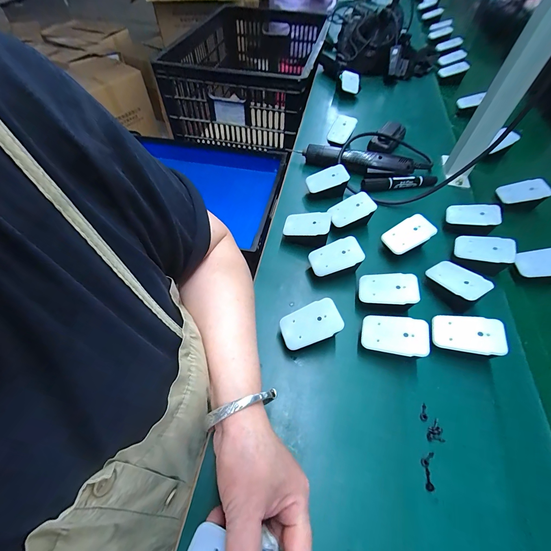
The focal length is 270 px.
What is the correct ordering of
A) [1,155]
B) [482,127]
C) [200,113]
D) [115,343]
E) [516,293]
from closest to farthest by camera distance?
[1,155] < [115,343] < [516,293] < [482,127] < [200,113]

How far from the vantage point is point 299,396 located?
0.30 metres

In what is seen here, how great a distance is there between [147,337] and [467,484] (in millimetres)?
322

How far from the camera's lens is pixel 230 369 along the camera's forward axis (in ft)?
0.74

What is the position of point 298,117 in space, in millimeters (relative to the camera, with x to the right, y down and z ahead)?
(66, -460, 789)

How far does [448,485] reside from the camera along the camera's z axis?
0.846ft

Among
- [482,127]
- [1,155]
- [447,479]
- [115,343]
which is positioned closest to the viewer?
[1,155]

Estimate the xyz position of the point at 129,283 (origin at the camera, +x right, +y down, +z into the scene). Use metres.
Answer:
(-0.097, 0.005, 0.178)

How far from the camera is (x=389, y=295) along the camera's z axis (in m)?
0.34

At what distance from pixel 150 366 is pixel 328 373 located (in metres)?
0.21

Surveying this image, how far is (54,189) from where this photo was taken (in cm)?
14.6

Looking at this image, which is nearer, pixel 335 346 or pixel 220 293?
pixel 220 293

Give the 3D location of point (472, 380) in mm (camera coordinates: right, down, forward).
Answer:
(223, 119, 306)

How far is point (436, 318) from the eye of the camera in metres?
0.33

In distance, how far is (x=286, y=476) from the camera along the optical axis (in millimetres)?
194

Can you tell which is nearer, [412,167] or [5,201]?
[5,201]

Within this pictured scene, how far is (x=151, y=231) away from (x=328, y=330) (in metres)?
0.21

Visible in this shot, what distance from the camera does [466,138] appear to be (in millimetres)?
476

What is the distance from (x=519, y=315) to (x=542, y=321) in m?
0.04

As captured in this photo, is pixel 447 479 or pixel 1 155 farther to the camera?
pixel 447 479

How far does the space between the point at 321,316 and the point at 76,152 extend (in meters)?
0.26

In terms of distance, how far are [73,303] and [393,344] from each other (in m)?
0.29

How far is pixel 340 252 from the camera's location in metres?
0.37
